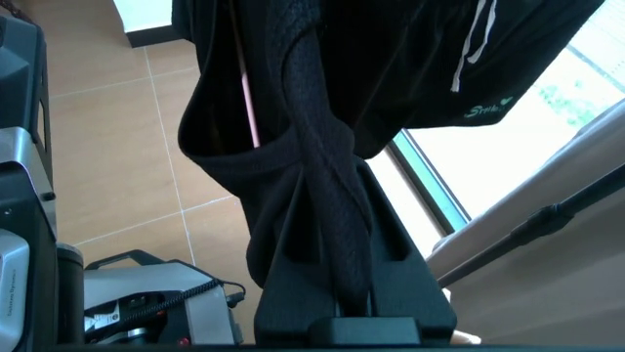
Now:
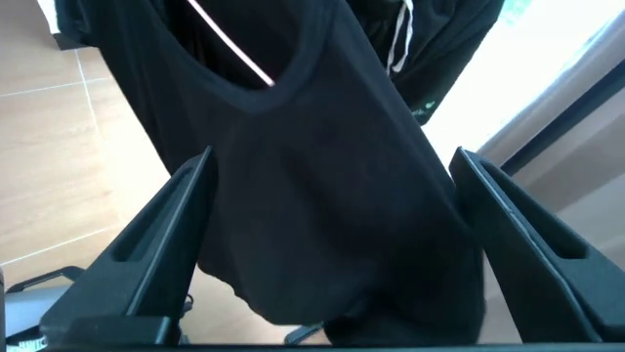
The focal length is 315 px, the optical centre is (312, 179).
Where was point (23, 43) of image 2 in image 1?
[102, 43]
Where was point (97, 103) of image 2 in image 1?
[161, 97]
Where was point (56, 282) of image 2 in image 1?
[126, 263]
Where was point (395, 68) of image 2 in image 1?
[470, 60]
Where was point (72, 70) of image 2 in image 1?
[141, 67]
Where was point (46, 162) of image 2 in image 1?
[117, 152]
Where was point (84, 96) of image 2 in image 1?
[151, 90]
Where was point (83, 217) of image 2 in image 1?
[148, 204]
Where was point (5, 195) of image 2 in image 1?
[84, 180]
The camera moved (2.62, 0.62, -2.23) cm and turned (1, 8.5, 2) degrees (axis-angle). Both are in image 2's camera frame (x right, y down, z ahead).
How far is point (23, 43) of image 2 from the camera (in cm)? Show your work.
In image 1: (102, 43)
Lens distortion: too large to triangulate
Estimated depth ≈ 157.1 cm
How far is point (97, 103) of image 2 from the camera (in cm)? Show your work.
In image 1: (161, 97)
Lens distortion: small
With the camera's turn undone = (161, 97) rotated by (-1, -8.5, -2) degrees = (96, 102)
Disparity in x = 96 - 97 = -1 px, too small to triangulate
Estimated depth ≈ 146.5 cm
